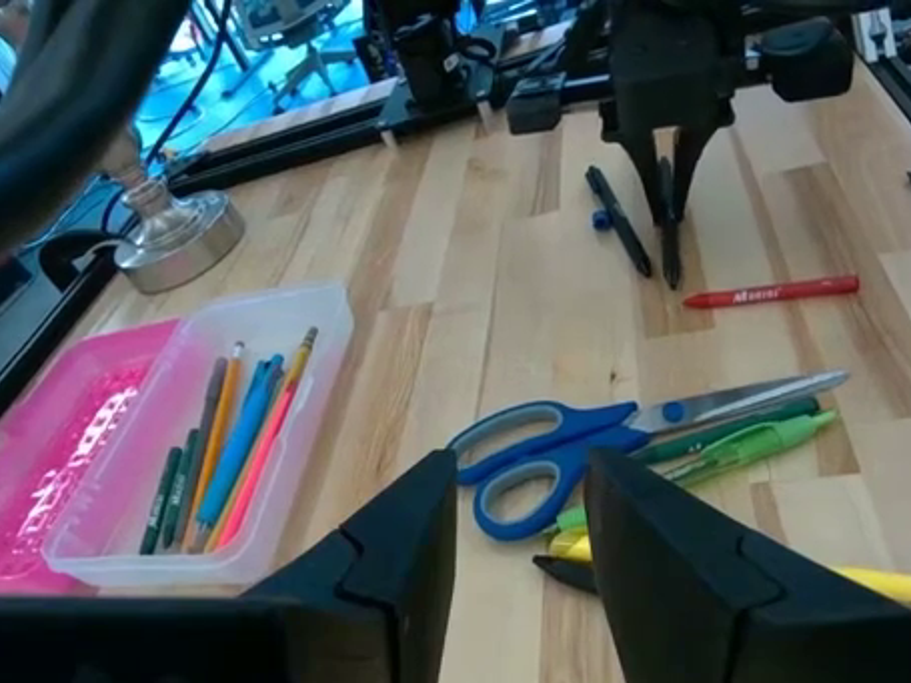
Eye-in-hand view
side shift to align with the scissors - right: 2.5 inches
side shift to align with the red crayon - right: 7.1 inches
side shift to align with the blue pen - left: 5.8 inches
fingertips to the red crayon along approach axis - 9.3 inches
